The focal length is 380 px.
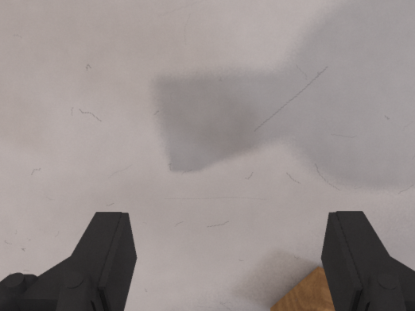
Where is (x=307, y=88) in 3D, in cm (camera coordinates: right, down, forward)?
(3.4, -2.3, 12.9)

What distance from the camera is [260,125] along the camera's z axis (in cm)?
13.9

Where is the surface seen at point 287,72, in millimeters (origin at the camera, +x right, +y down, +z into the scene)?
(27, -28, 127)

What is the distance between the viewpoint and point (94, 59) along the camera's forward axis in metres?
0.129

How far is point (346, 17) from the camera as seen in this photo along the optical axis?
115mm

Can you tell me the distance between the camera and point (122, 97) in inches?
5.39

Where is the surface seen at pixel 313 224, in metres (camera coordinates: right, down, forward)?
(0.046, 0.030, 0.166)

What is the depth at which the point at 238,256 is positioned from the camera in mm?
182

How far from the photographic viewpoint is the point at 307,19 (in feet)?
0.382

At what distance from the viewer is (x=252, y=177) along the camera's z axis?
154 millimetres

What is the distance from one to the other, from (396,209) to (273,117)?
0.068m

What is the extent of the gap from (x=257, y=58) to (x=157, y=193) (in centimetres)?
7.2

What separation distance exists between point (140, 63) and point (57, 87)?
3.2 cm

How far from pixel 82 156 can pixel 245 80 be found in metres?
0.072

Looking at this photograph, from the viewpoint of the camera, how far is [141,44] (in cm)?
12.5

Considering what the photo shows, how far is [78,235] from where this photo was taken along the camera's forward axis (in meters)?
0.182
